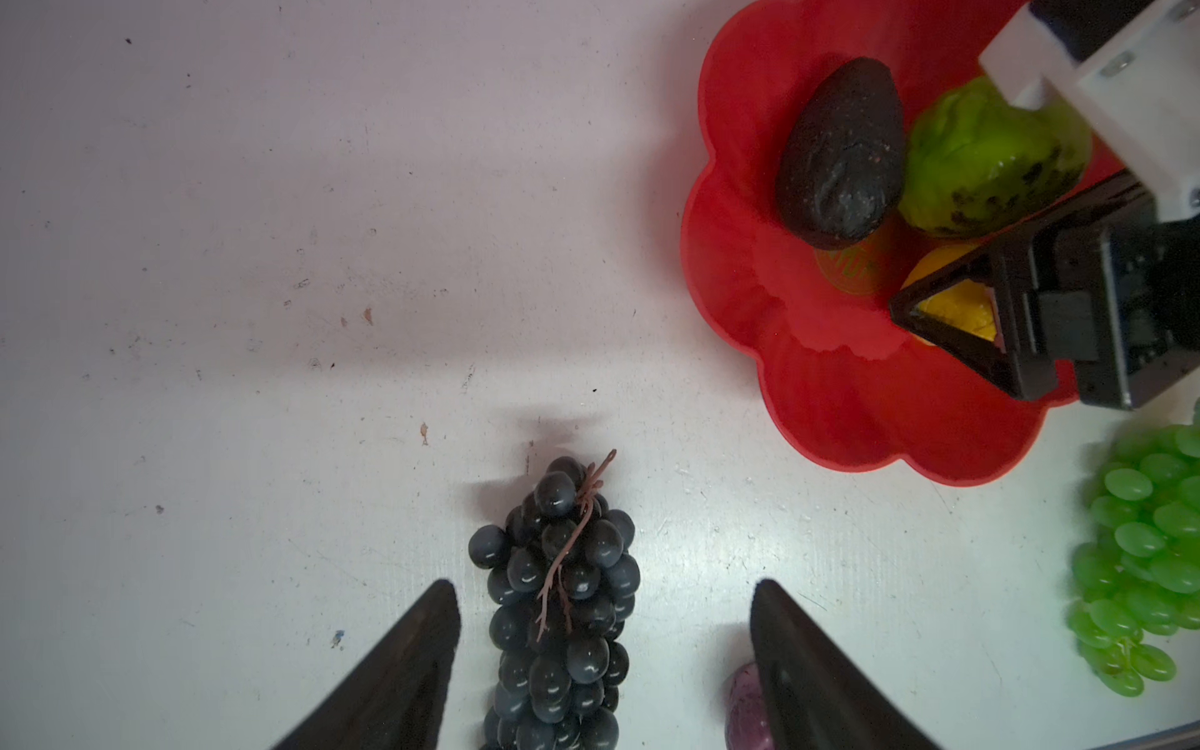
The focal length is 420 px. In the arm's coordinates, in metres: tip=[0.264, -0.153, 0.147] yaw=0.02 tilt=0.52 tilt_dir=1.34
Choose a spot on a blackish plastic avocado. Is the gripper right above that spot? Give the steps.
Blackish plastic avocado: at (841, 149)
Spot straight below the gripper: (569, 502)
Gap right in the picture ≈ 0.126 m
Gap up in the picture ≈ 0.150 m
Picture right, in the arm's axes = (cos(yaw), sin(yaw)) = (cos(0.02), sin(0.02)) = (1.000, 0.020)
Picture up, in the arm's axes = (-sin(yaw), cos(yaw)) = (-0.020, 1.000)
Move = gap right × picture right + gap up × picture up = 0.126 × (1.000, 0.020) + 0.150 × (-0.020, 1.000) = (0.123, 0.153) m
Target = tip + move = (0.264, -0.153) + (0.123, 0.153) = (0.387, 0.000) m
Length of the move = √(0.123² + 0.153²) = 0.196 m
Lined up (within 0.02 m)? 0.196 ≥ 0.02, so no
